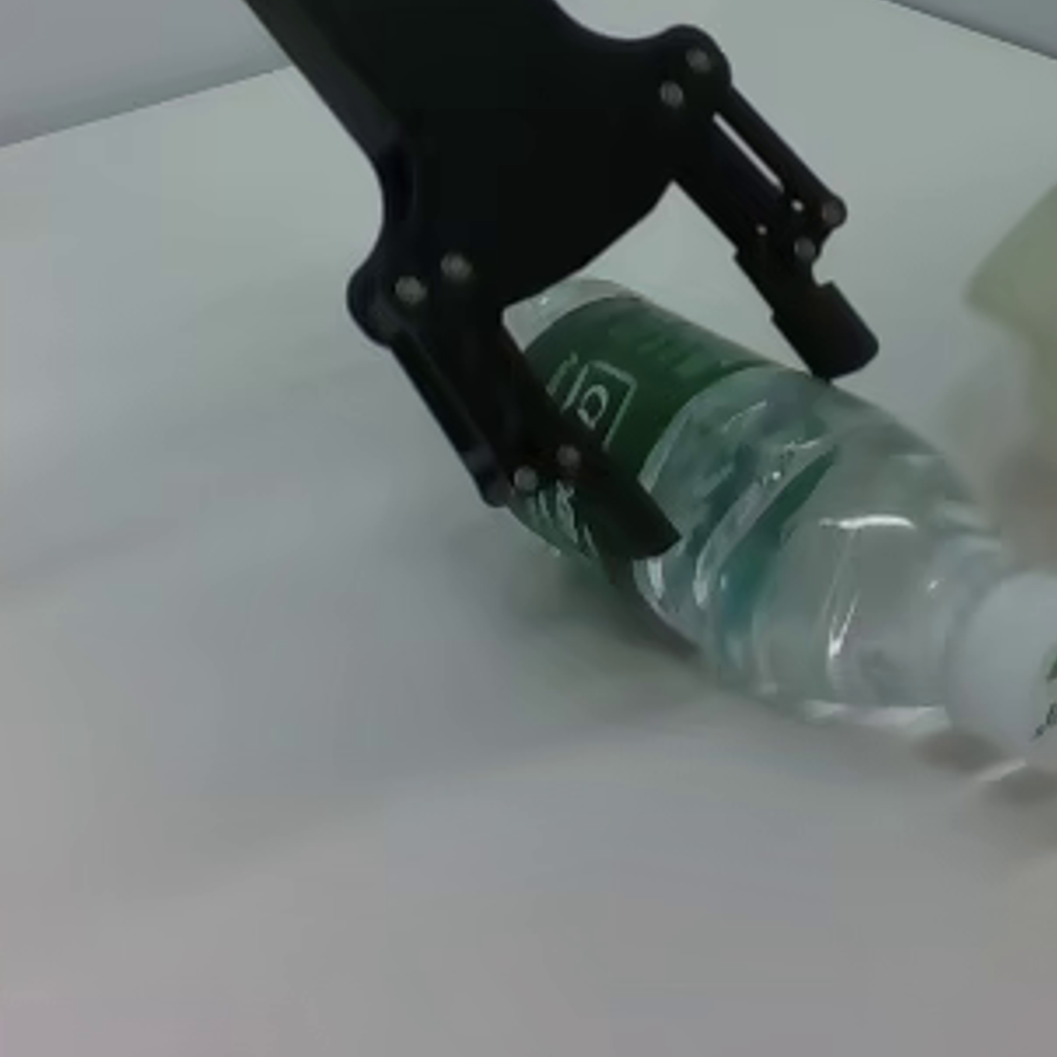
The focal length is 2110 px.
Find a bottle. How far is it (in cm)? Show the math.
Location: (838, 568)
Edges: (736, 683), (873, 408)
Apparent span = sqrt((873 - 736)^2 + (683 - 408)^2) = 307 px
Physical span ≈ 6.1 cm
Distance = focal length * physical span / apparent span = 2110 * 6.1 / 307 = 41.9 cm
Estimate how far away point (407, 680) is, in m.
0.458
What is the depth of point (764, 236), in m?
0.438
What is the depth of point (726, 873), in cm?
38.5
